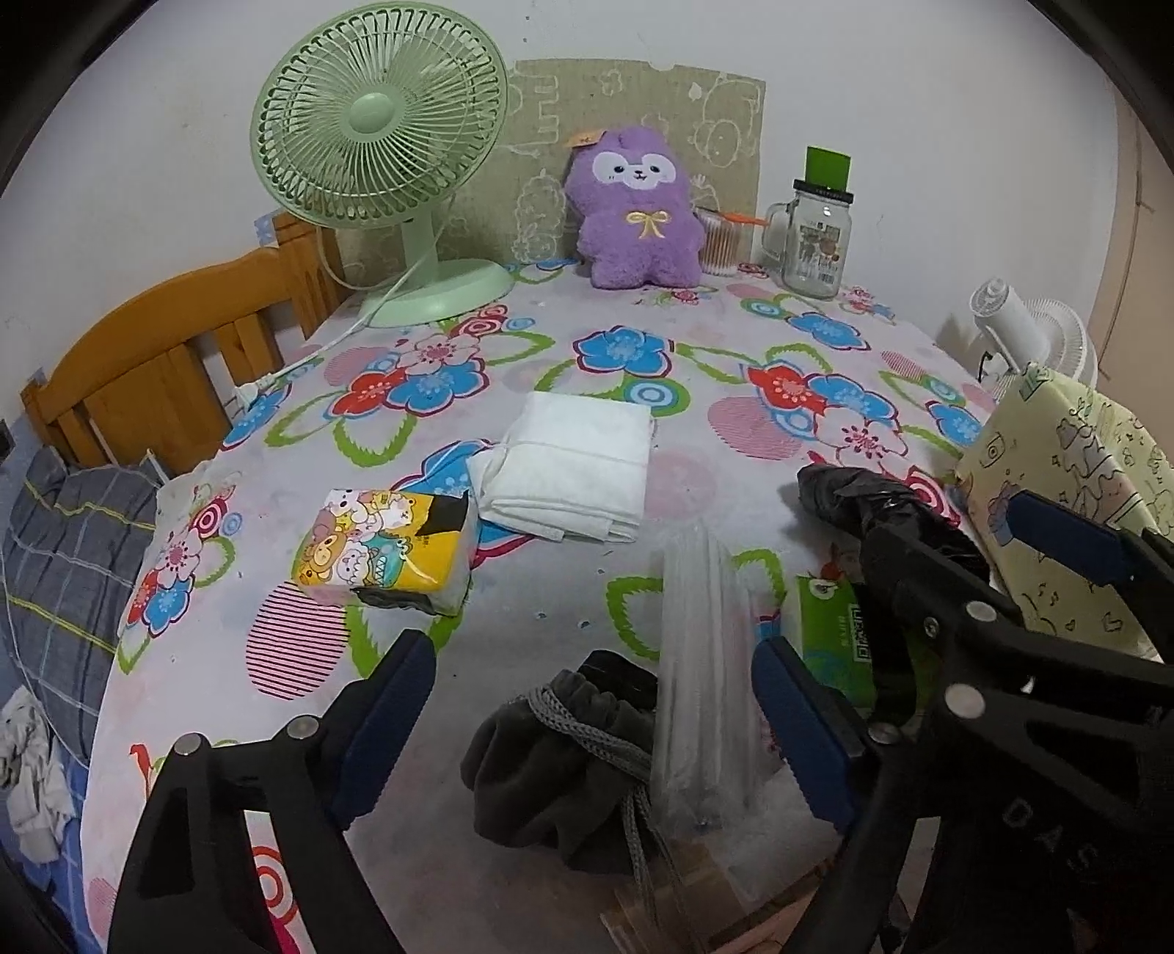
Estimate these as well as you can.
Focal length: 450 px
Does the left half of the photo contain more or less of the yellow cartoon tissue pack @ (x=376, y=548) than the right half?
more

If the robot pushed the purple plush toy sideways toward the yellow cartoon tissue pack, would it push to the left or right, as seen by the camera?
left

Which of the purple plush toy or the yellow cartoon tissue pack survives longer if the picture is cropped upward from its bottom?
the purple plush toy

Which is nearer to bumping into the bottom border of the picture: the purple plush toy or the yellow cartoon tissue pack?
the yellow cartoon tissue pack

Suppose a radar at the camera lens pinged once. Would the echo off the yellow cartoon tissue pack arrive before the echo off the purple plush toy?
yes

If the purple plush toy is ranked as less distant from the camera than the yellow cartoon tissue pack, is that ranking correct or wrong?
wrong

